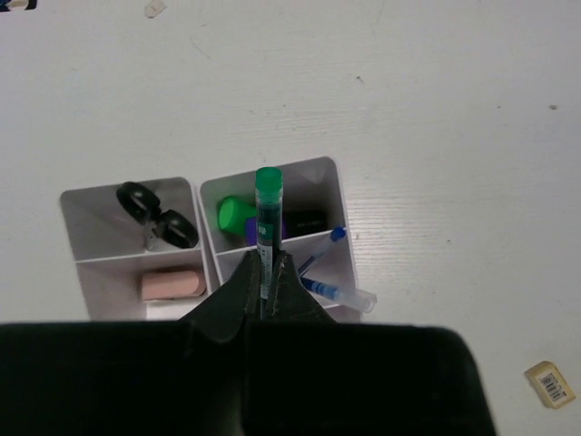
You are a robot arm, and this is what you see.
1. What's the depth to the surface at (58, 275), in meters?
About 0.371 m.
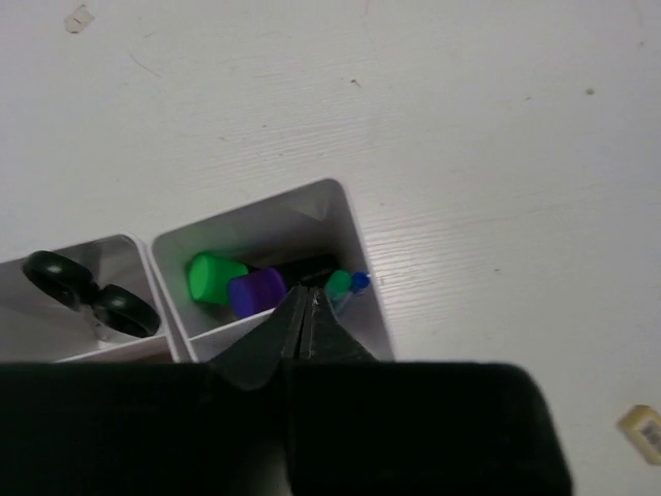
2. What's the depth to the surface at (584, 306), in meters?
About 0.307 m.
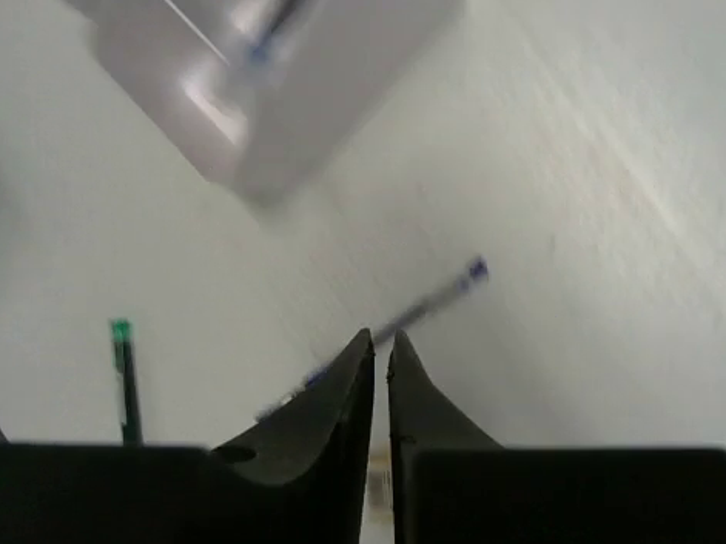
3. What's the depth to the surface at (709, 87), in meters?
About 0.270 m.
